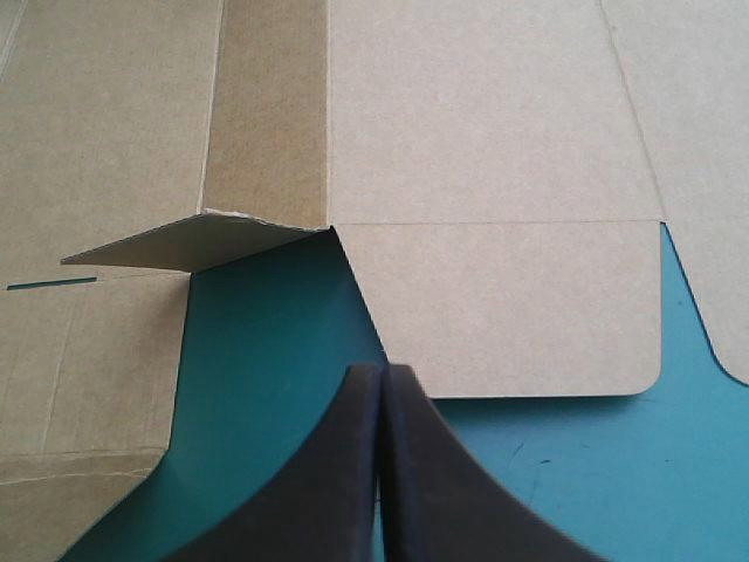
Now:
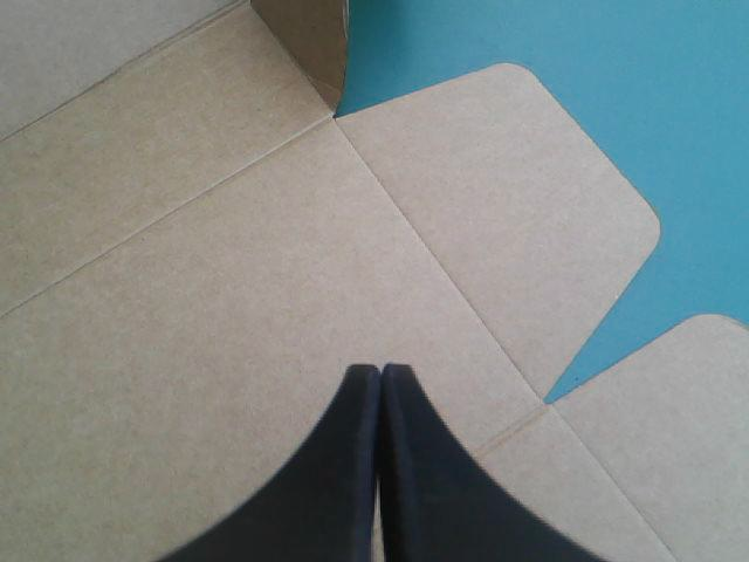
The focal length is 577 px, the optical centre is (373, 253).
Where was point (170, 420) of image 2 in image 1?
hidden
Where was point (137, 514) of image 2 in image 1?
out of view
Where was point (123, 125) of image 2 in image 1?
hidden
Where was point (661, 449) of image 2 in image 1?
out of view
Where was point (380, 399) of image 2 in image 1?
on the gripper
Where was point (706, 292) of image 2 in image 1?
out of view
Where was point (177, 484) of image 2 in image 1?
out of view
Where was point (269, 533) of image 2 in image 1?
on the gripper
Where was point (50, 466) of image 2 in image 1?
out of view
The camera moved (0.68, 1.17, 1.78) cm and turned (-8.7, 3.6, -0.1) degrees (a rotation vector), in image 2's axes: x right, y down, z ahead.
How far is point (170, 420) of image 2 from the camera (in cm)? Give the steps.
Match in image 1: hidden, so can't triangulate
Estimated depth ≈ 27.2 cm
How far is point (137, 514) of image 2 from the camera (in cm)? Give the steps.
Match in image 1: out of view, so can't triangulate
Estimated depth ≈ 26.0 cm
